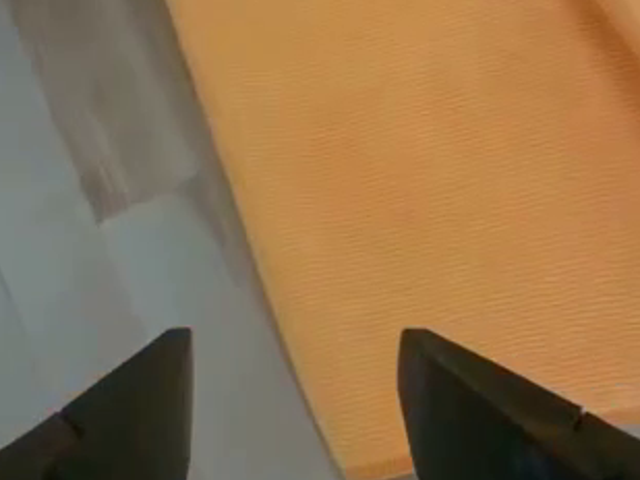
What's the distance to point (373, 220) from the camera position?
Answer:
Roughly 23.9 centimetres from the viewpoint.
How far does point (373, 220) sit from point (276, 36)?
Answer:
They're about 7.7 centimetres apart.
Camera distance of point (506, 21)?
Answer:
Point (506, 21) sits about 24.5 centimetres away.
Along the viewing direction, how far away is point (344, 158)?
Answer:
It's 24.2 centimetres away.
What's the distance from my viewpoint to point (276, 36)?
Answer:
About 24.8 centimetres.
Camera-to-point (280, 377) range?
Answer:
Depth: 24.1 centimetres.
